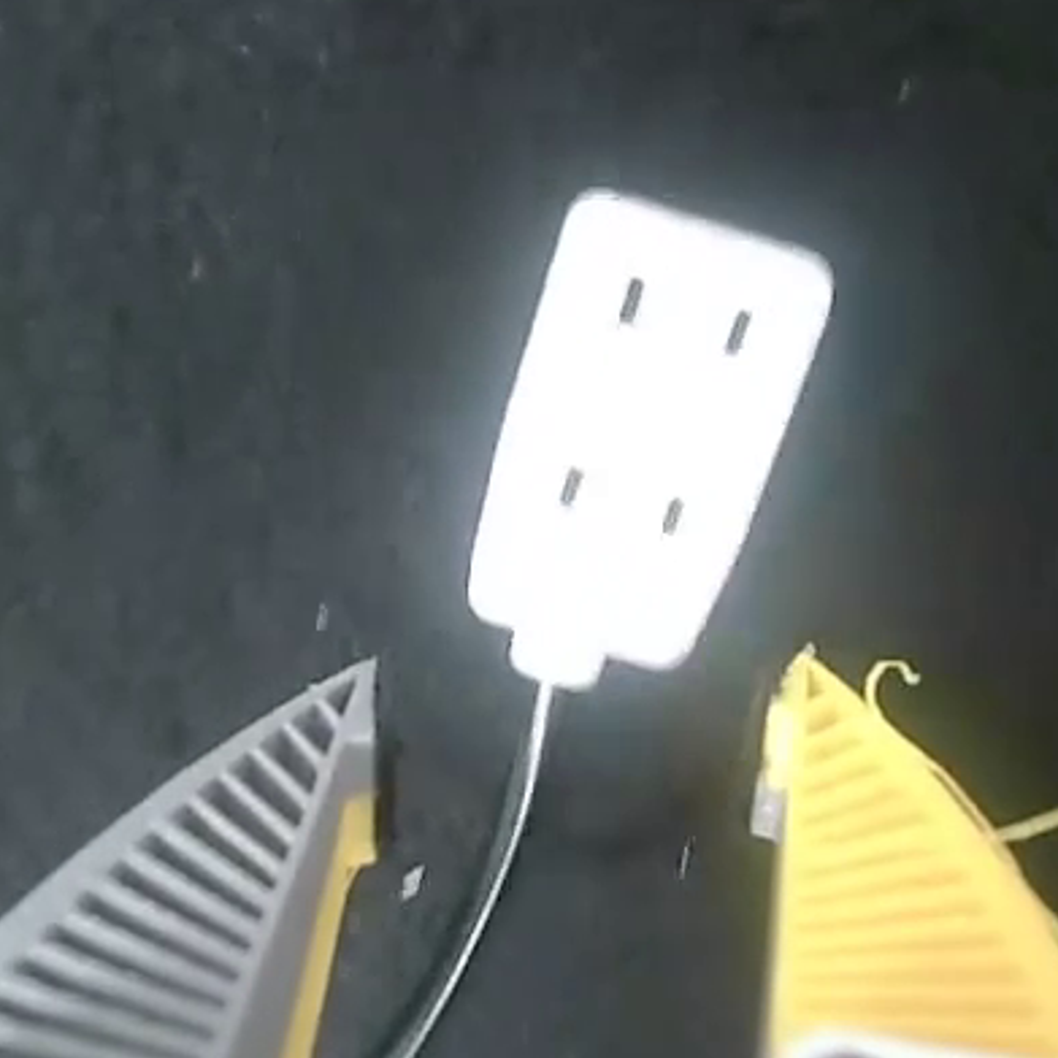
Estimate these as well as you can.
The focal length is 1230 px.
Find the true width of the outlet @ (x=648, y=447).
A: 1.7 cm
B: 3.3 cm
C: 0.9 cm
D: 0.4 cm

B

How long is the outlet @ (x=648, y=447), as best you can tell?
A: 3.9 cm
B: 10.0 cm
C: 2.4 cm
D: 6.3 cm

D

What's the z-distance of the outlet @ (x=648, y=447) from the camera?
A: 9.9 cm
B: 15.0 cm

B

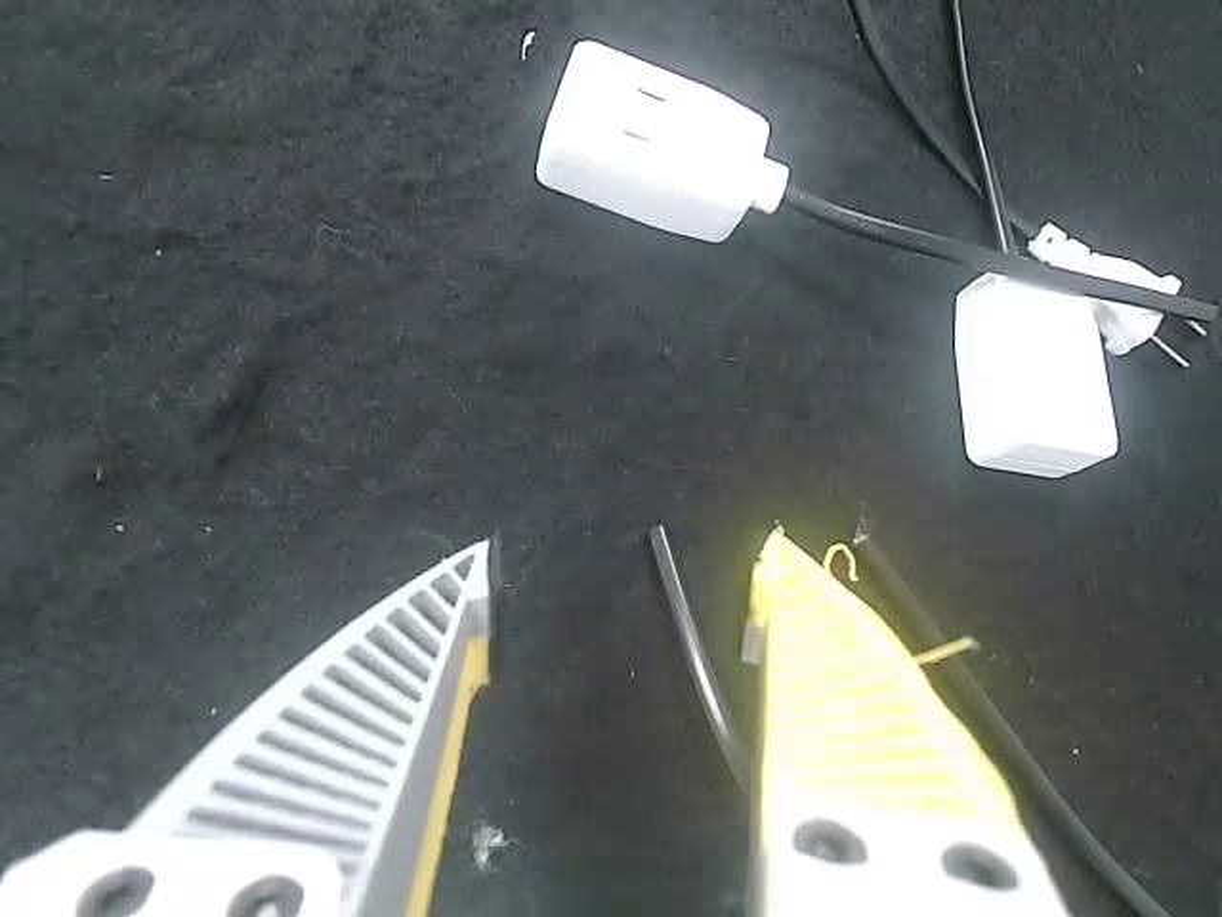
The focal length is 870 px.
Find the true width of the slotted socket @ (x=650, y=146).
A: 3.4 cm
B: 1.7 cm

A

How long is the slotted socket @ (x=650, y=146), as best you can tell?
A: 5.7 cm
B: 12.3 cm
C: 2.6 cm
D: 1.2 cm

A

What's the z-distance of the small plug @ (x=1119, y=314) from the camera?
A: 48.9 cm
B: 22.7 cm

B

